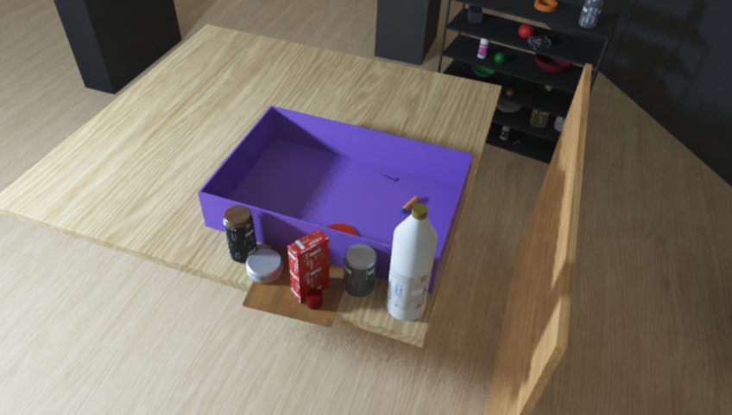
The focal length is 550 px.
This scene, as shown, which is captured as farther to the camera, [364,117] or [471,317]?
[471,317]

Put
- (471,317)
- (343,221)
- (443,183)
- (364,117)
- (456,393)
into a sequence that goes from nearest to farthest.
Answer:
(343,221) → (443,183) → (364,117) → (456,393) → (471,317)

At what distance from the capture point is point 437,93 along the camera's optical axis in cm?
190.6

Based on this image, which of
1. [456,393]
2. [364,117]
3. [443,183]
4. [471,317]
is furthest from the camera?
[471,317]

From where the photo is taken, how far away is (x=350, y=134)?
5.163 feet

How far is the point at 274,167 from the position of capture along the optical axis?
1.590 metres

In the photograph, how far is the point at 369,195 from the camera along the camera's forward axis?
152.0 cm

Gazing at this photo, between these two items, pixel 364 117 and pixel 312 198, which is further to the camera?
pixel 364 117

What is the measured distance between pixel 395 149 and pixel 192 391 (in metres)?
1.220

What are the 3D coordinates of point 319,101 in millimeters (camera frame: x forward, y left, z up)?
(1843, 155, 354)

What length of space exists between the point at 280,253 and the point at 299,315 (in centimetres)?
18.9

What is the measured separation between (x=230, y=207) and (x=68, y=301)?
1444mm

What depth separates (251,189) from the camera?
1.519 metres

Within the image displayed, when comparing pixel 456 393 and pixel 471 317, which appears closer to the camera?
pixel 456 393

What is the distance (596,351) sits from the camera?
2.235 m

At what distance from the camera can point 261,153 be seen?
63.60 inches

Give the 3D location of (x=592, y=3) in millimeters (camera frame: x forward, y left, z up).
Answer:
(2489, -1024, 919)

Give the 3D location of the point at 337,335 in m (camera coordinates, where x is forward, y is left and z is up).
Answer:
(2.238, 0.114, -0.521)

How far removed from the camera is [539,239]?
1.802 meters

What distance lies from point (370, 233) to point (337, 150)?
330 millimetres

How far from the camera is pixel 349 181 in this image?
5.119 feet

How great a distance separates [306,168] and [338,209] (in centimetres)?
19.3

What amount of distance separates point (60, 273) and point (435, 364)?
165.7 centimetres
